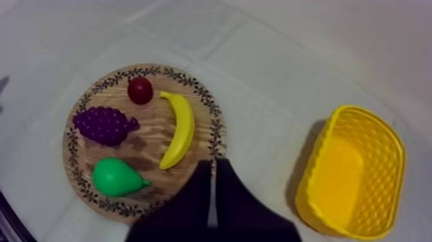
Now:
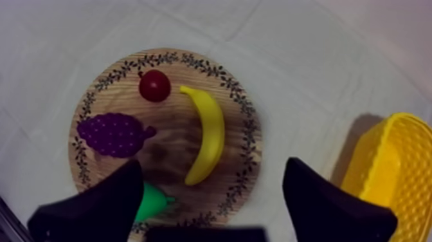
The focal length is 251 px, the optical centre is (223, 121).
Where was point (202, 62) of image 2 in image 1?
[179, 74]
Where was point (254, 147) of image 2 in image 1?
[219, 141]
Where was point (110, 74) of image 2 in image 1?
[105, 81]
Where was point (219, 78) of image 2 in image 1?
[193, 87]
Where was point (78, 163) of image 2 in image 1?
[70, 149]
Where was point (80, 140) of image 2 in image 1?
[74, 131]
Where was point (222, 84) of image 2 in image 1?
[195, 91]
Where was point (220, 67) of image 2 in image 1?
[194, 79]
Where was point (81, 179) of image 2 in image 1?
[70, 163]
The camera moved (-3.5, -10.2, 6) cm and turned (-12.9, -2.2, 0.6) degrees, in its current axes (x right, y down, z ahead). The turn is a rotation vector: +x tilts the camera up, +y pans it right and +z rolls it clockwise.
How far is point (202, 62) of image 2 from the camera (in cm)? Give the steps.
Same point in image 1: (179, 74)
Lens distortion: small
Without the rotation = (179, 74) rotated by (12.9, 2.2, -0.6) degrees = (185, 13)
Disparity in y = 13 - 62 = -49 px
Pixels from centre = 13 - 121 = -108 px
Depth = (focal length * move down - pixels from centre * move ahead) / disparity = (251 * (-10.2) - (-108) * 6) / (-49) = (-2560.2 - (-648)) / (-49) = -1912.2 / (-49) = 39.0 cm
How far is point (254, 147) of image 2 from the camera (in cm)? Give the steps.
Same point in image 1: (219, 141)
Lens distortion: small
Without the rotation = (219, 141) rotated by (12.9, 2.2, -0.6) degrees = (229, 84)
Disparity in y = 84 - 147 = -63 px
Pixels from centre = 84 - 121 = -37 px
Depth = (focal length * move down - pixels from centre * move ahead) / disparity = (251 * (-10.2) - (-37) * 6) / (-63) = (-2560.2 - (-222)) / (-63) = -2338.2 / (-63) = 37.1 cm
